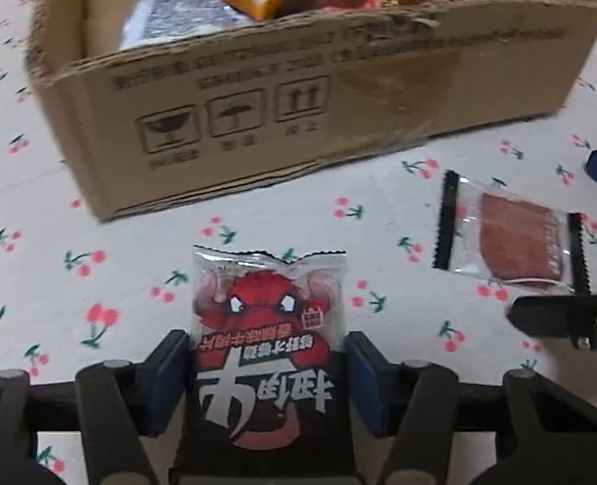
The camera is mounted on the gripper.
<question>Depth estimate for the point at column 131, row 315, please. Roughly is fine. Say it as you would aloud.</question>
<answer>Seven inches.</answer>
<question>Work out which of the point at column 403, row 168 and the point at column 281, row 381 is closer to the camera.</question>
<answer>The point at column 281, row 381.</answer>
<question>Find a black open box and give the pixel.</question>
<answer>No black open box in view.</answer>
<question>Find a black-and-red snack packet and give the pixel.</question>
<answer>column 267, row 336</answer>
